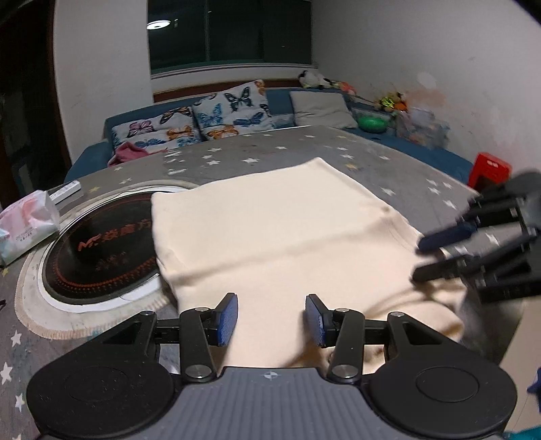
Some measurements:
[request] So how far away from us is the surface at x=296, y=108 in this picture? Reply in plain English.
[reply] I'd say 199 cm.
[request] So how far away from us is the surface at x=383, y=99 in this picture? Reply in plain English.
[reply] I'd say 196 cm.
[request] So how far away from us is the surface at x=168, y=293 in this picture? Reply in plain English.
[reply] I'd say 20 cm.
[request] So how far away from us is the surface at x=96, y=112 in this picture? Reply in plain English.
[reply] I'd say 137 cm.
